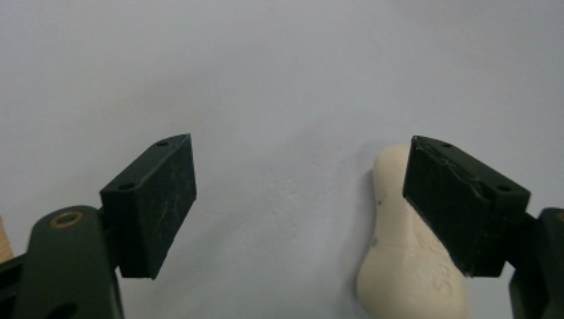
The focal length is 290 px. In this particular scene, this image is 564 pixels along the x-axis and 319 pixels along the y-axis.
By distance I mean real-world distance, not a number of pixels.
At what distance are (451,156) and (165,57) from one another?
17.5 centimetres

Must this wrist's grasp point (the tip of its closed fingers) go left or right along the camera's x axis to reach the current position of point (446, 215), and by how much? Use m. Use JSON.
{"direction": "right", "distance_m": 0.044}

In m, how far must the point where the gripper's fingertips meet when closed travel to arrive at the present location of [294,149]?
0.067

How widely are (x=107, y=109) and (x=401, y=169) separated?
16.9 cm

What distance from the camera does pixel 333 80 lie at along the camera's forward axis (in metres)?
0.199

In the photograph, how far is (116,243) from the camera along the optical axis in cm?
7.3

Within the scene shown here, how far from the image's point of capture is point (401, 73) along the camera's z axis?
8.27 inches

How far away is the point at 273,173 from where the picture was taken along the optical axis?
0.167 m

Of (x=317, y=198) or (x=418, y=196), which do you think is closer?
(x=418, y=196)

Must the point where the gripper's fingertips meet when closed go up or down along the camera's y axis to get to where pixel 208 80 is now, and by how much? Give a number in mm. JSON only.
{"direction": "up", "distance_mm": 46}

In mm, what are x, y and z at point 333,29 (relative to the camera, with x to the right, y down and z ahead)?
(39, -98, 218)

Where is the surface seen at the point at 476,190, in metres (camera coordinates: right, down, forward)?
(0.050, 0.008, 0.074)

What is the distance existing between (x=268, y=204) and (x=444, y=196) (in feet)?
0.310

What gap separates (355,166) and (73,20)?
0.678 feet

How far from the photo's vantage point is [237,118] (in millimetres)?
178

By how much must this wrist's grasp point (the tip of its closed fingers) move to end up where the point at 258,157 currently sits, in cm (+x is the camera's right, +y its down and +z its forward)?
(-1.8, 0.3, 6.2)

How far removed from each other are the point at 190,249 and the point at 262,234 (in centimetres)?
3.7

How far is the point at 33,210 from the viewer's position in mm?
142

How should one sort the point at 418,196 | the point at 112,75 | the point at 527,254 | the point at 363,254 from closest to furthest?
the point at 527,254, the point at 418,196, the point at 363,254, the point at 112,75

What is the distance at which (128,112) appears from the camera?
0.170 meters

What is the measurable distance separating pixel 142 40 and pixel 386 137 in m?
0.173

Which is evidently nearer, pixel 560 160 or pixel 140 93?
pixel 140 93

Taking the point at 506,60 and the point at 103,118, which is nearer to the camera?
the point at 103,118

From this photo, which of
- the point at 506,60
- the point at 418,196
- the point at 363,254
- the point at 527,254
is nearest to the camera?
the point at 527,254

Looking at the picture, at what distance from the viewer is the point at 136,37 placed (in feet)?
0.625

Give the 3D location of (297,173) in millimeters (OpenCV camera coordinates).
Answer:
(9, 8, 169)

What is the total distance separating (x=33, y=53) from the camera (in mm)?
175
